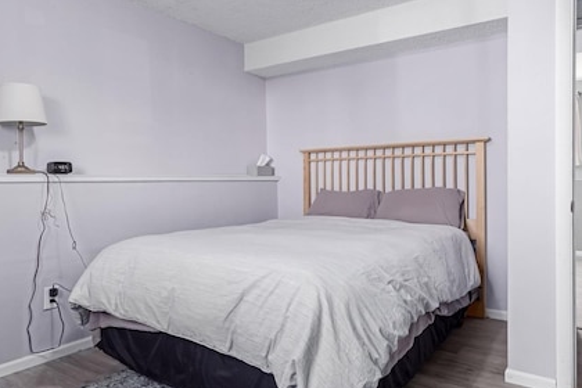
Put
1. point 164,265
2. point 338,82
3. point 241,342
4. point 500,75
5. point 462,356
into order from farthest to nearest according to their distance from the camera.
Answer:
point 338,82, point 500,75, point 462,356, point 164,265, point 241,342

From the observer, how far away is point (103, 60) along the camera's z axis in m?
2.91

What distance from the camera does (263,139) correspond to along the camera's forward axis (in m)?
4.35

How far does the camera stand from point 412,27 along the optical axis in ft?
10.1

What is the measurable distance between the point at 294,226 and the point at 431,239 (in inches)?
36.1

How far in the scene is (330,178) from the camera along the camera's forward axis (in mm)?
3977

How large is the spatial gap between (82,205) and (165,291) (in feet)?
3.94

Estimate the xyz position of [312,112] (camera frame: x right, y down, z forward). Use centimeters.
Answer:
(21, -78, 407)

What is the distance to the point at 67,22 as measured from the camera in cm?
270

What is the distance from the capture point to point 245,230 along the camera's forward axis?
8.82 ft

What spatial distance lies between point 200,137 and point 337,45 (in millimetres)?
1384

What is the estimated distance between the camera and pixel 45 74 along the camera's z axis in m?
2.60

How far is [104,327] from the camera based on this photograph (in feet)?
7.63

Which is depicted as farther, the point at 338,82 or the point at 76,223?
the point at 338,82

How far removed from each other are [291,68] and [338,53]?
61 centimetres

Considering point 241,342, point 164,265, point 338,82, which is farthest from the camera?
point 338,82

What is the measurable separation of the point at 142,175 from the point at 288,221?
1.12 m

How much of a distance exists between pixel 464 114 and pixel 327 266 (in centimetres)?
218

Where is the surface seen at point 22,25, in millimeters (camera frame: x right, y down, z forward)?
(-1562, -986, 2483)

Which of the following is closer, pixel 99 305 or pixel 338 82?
pixel 99 305

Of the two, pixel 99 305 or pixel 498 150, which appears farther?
pixel 498 150

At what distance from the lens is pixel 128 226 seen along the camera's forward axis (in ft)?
10.0

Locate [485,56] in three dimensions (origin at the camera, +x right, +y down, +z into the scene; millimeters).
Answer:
(1467, -1041, 3133)
